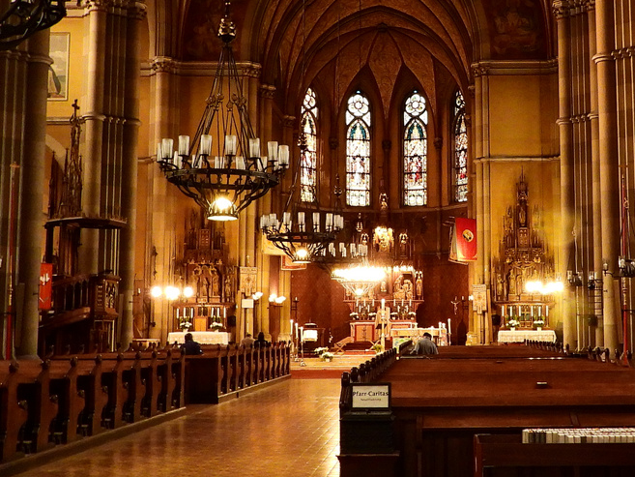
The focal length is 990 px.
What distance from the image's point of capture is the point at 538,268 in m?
32.3

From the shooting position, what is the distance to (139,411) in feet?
49.4

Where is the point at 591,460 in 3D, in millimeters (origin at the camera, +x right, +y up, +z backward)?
(1718, -1392, -6074)

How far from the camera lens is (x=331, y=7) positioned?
139ft

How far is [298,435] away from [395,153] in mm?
35671

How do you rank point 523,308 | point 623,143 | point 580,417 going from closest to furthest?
point 580,417
point 623,143
point 523,308

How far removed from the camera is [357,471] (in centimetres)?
689

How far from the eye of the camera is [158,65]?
32.7 m

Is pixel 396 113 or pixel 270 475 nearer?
pixel 270 475

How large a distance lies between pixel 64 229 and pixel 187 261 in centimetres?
783

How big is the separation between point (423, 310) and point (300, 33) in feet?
43.6

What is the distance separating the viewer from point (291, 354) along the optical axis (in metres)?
30.6

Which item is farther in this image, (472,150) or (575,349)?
(472,150)

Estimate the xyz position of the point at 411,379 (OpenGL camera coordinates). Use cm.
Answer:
(92, -138, -968)

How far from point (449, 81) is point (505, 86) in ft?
43.5

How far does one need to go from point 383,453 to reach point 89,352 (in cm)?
1504

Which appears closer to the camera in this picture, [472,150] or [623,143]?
[623,143]

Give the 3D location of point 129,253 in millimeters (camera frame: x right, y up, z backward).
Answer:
(-4663, -351, -25675)

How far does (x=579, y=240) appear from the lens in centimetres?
2484

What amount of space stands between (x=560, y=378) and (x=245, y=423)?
649cm

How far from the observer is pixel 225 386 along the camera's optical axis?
64.1ft

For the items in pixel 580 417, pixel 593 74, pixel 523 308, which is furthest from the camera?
pixel 523 308

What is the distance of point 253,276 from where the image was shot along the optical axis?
110 feet
